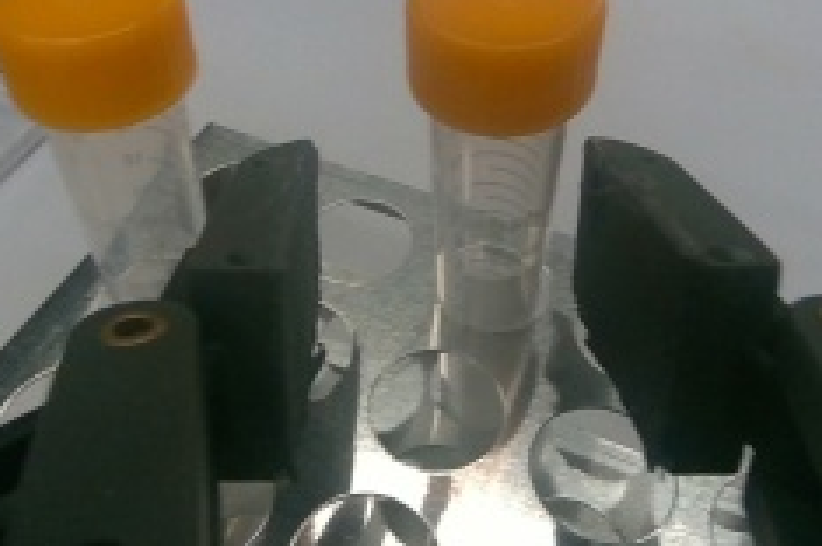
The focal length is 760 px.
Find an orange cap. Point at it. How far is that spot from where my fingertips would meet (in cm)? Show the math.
Where the fingertips would meet: pixel (454, 254), depth: about 11.2 cm
Orange cap: pixel (82, 8), depth: about 7.8 cm
Forward = object depth - fingertip depth = 7.8 - 11.2 = -3.4 cm
Right of the fingertips: about -4.1 cm
Down from the fingertips: about -2.7 cm
Distance = sqrt(forward^2 + right^2 + down^2) = sqrt((-3.4)^2 + (-4.1)^2 + (-2.7)^2) = 6.0 cm
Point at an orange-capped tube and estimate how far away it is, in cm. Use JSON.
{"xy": [505, 1], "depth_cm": 7.7}
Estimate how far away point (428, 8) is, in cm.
7.7
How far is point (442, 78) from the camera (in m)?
0.077
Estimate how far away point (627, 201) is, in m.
0.087
